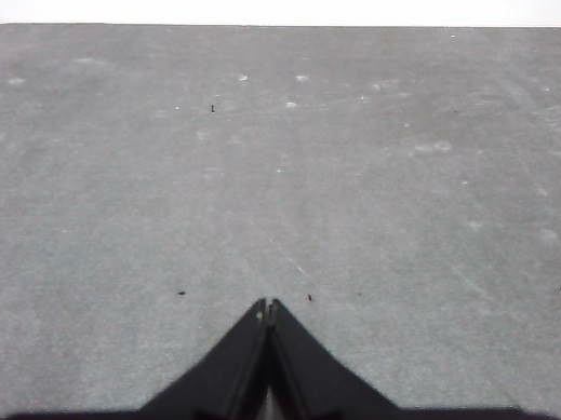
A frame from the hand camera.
Input: The point at (249, 76) is how far from the camera? I need it in centimeters. Number only.
Output: 55.2
Input: The point at (376, 336) is how far from the camera? I need it in centimeters. Number only.
Output: 25.6
Input: The point at (349, 293) is how far from the camera? I need it in centimeters. Number only.
Output: 28.1
Input: The point at (129, 146) is how far from the camera? I need it in centimeters. Number only.
Output: 41.3
Input: The point at (8, 224) is how far from the camera? I need it in centimeters. Number only.
Output: 32.2
Input: The point at (56, 11) is how far from the camera? I need it in centimeters. Number only.
Output: 68.5
